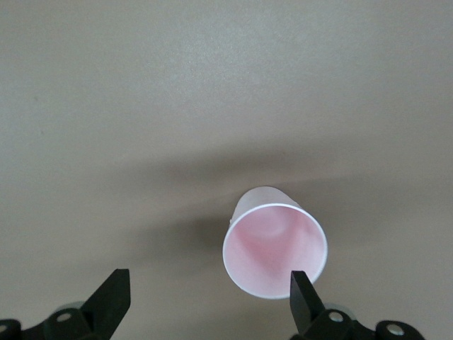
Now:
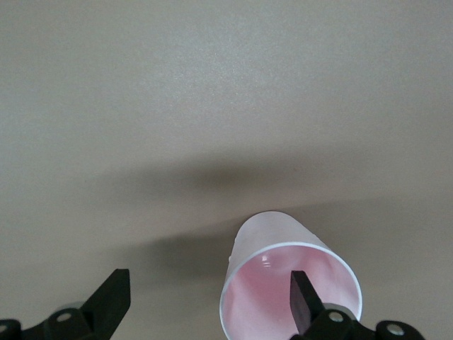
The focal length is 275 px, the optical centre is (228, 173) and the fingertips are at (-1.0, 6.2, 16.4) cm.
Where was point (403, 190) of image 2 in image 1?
[378, 170]
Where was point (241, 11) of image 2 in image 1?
[240, 25]
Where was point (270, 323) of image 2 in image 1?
[262, 270]
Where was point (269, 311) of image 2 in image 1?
[261, 262]
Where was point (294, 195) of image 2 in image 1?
[283, 174]
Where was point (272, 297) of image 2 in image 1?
[263, 252]
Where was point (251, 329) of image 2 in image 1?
[247, 272]
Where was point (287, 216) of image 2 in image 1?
[276, 190]
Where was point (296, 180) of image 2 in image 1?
[285, 161]
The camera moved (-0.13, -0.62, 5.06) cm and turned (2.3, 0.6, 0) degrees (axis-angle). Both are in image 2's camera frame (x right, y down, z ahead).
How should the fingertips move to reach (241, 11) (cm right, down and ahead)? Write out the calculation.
Match in image 1: (240, 25)
Lens distortion: small
With the camera's turn undone = (240, 25) rotated by (-2.3, -0.6, 0) degrees = (237, 39)
Disparity in y = 39 - 11 = 28 px
Pixels from centre = 39 - 173 = -134 px
Depth = (focal length × move down - pixels from centre × move ahead) / disparity = (275 × (-0.62) - (-134) × 5.06) / 28 = (-170.5 - (-678.04)) / 28 = 507.54 / 28 = 18.1 cm
Right of the camera = (x - centre x) × depth / focal length = (241 - 228) × 18.1 / 275 = 0.9 cm
Down from the camera = (y - centre y) × depth / focal length = (11 - 173) × 18.1 / 275 = -10.7 cm
From the fingertips = (right, down, depth) - fingertips = (0.9, -10.7, 18.1) - (-1.0, 6.2, 16.4) = (1.9, -16.9, 1.7) cm
Is that point where the fingertips would close? no
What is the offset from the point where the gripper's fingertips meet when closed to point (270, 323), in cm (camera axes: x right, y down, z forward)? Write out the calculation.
Match in image 1: (262, 270)
Lens distortion: small
With the camera's turn undone = (262, 270) rotated by (-2.3, -0.6, 0) degrees = (260, 282)
Disparity in y = 282 - 323 = -41 px
Pixels from centre = 282 - 173 = 109 px
Depth = (focal length × move down - pixels from centre × move ahead) / disparity = (275 × (-0.62) - 109 × 5.06) / (-41) = (-170.5 - 551.54) / (-41) = -722.04 / (-41) = 17.6 cm
Right of the camera = (x - centre x) × depth / focal length = (270 - 228) × 17.6 / 275 = 2.7 cm
Down from the camera = (y - centre y) × depth / focal length = (323 - 173) × 17.6 / 275 = 9.6 cm
From the fingertips = (right, down, depth) - fingertips = (2.7, 9.6, 17.6) - (-1.0, 6.2, 16.4) = (3.7, 3.4, 1.2) cm
Is that point where the fingertips would close? no
